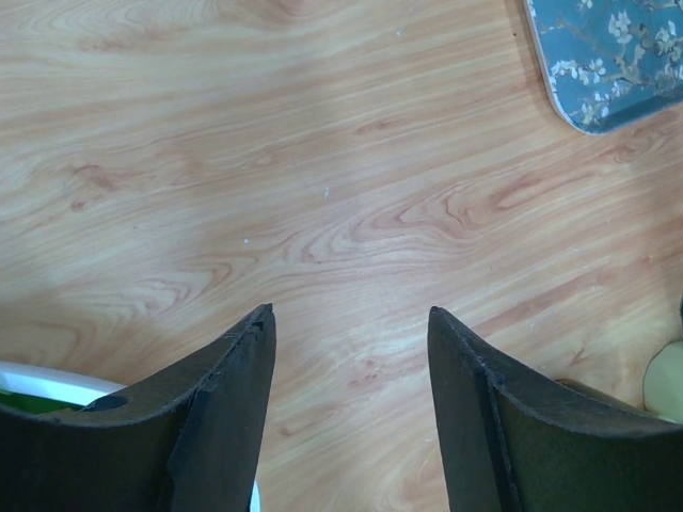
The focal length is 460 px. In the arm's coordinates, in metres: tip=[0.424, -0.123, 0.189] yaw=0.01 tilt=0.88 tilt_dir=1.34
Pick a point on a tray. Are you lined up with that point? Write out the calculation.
Tray: at (634, 53)
Where the gripper would land if it went straight down: (279, 273)
Error right in the picture ≈ 0.295 m
Error up in the picture ≈ 0.183 m
Picture right, in the arm's axes = (cos(yaw), sin(yaw)) = (cos(0.01), sin(0.01)) = (1.000, 0.010)
Picture up, in the arm's axes = (-sin(yaw), cos(yaw)) = (-0.010, 1.000)
Move = error right × picture right + error up × picture up = 0.295 × (1.000, 0.010) + 0.183 × (-0.010, 1.000) = (0.293, 0.186) m
New position = tip + move = (0.424, -0.123) + (0.293, 0.186) = (0.717, 0.063) m
Distance to move = √(0.293² + 0.186²) = 0.347 m
Lined up (within 0.02 m)? 0.347 ≥ 0.02, so no
